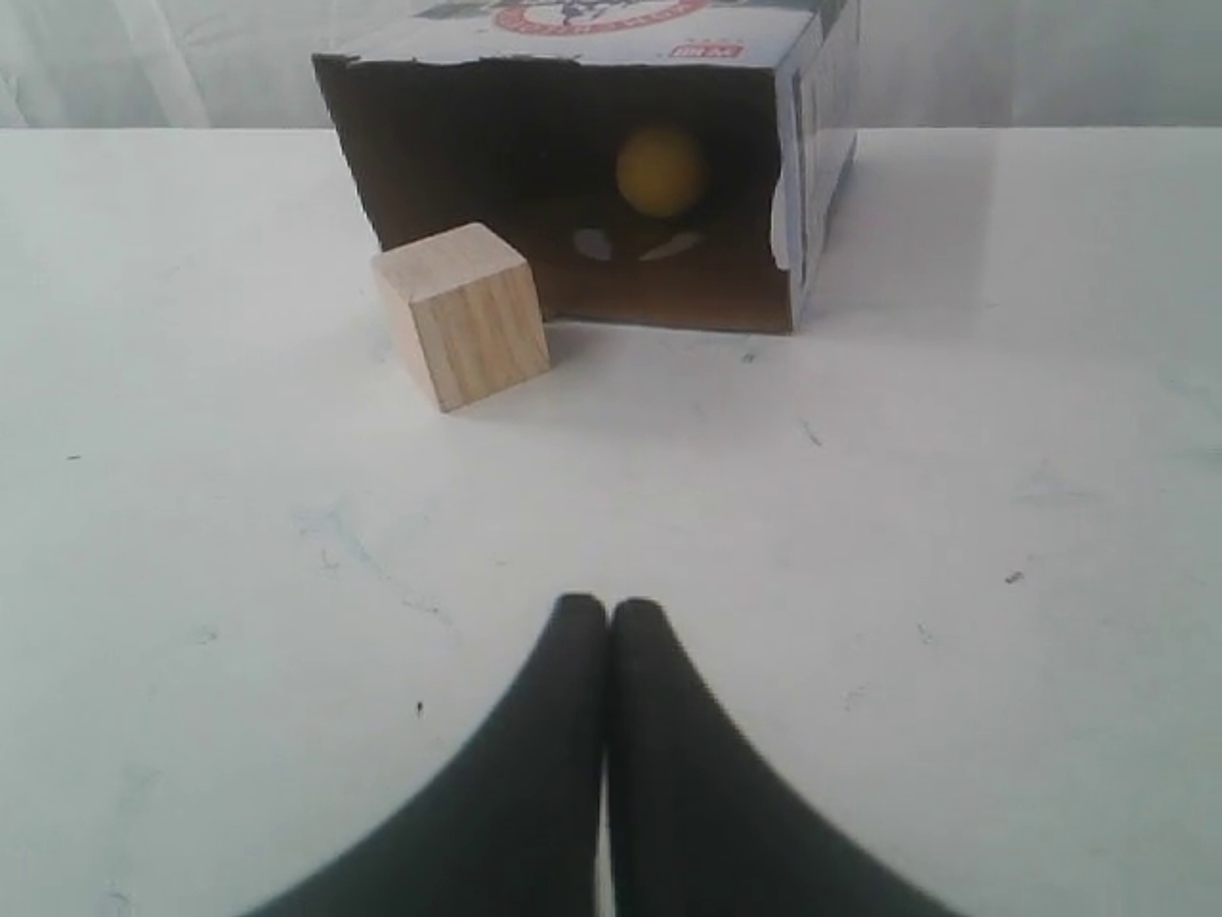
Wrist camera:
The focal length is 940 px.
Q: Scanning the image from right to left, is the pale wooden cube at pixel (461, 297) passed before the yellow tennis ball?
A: no
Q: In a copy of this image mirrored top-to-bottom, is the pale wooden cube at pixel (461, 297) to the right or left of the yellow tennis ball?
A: left
